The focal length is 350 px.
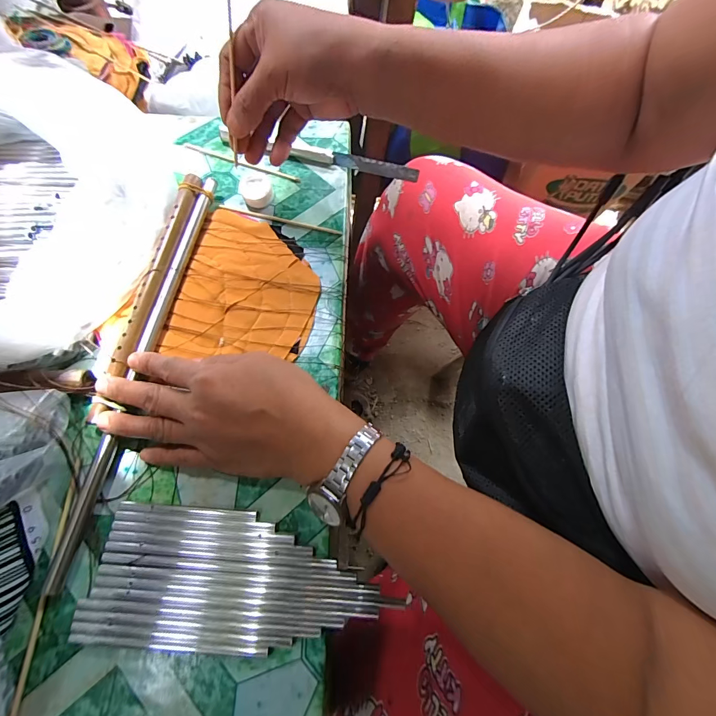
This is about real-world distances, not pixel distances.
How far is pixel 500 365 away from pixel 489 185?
0.245m

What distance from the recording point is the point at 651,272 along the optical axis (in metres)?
0.192

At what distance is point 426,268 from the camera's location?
456 millimetres

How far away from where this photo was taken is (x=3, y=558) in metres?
0.230

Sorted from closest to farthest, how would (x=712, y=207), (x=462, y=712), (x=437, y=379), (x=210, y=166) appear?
1. (x=712, y=207)
2. (x=462, y=712)
3. (x=210, y=166)
4. (x=437, y=379)

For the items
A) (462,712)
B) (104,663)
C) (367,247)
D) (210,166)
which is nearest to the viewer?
(104,663)

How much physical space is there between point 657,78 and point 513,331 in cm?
18.8

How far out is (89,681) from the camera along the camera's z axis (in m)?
0.220

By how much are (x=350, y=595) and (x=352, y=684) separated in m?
0.108

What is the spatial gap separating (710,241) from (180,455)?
330 millimetres

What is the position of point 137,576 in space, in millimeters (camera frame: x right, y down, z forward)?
(-147, 146, 236)

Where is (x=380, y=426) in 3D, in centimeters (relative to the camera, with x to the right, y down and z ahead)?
(5.4, 16.8, 86.8)

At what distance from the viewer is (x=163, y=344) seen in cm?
29.3

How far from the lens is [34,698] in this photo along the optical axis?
218 millimetres

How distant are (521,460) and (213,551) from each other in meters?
0.237

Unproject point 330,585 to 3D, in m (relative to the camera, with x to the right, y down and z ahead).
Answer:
(-0.018, 0.150, 0.234)

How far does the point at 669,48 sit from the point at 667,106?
0.032 meters

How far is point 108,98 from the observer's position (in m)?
0.325

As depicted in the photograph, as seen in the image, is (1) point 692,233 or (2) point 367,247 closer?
(1) point 692,233

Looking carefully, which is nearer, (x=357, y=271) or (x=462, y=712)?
(x=462, y=712)

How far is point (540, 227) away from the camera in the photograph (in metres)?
0.399

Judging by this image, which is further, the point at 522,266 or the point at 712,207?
the point at 522,266

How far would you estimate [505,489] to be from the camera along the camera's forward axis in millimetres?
328
